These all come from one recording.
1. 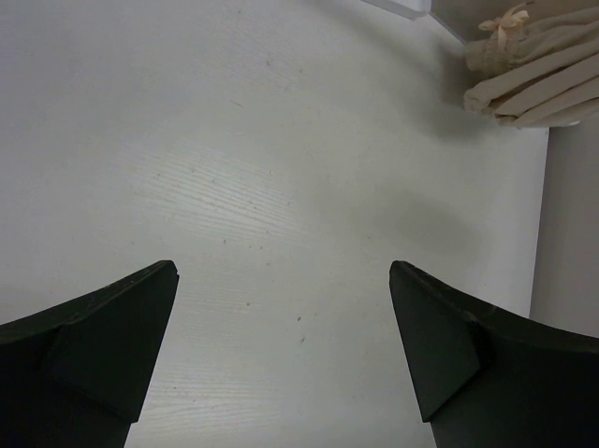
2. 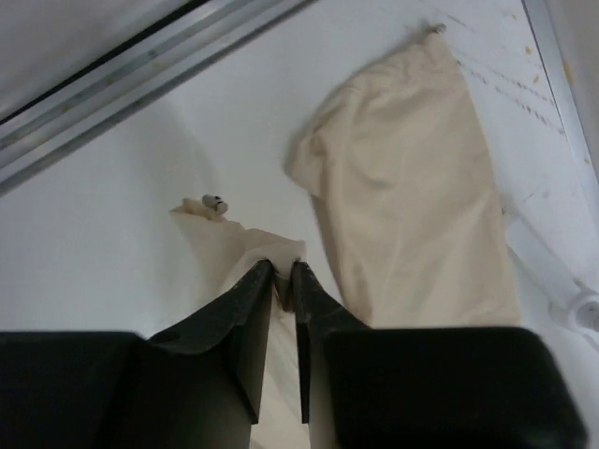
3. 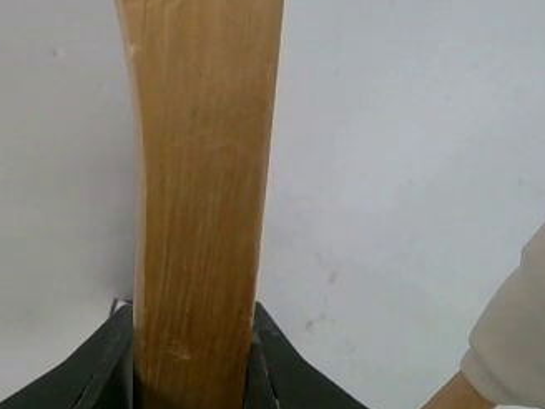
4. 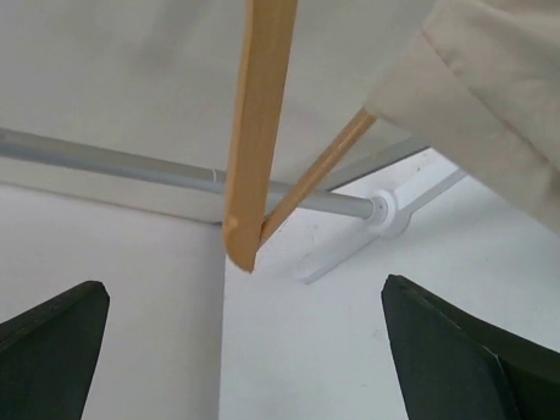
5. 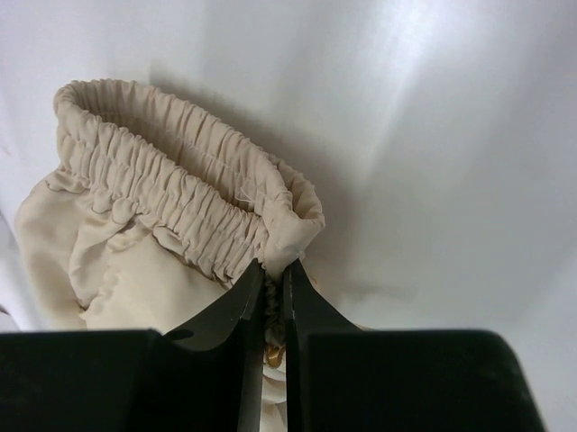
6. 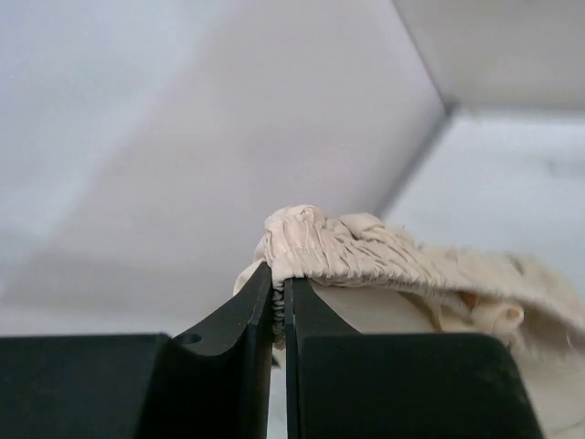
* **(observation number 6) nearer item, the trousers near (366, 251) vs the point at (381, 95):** the trousers near (366, 251)
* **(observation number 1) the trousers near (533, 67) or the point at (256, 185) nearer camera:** the point at (256, 185)
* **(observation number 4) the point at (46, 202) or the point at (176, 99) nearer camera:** the point at (176, 99)
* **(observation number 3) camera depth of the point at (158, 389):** 10.7 cm
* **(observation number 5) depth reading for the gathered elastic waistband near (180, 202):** 15.3 cm
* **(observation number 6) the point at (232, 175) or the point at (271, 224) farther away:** the point at (232, 175)
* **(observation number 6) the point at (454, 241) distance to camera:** 70.7 cm
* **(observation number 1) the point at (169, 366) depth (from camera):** 35.1 cm
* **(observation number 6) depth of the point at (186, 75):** 59.1 cm
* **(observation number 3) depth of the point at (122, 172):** 80.4 cm
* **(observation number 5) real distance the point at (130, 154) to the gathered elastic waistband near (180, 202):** 2.9 cm
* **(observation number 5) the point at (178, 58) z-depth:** 15.4 cm
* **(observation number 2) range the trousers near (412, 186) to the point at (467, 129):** 8.2 cm
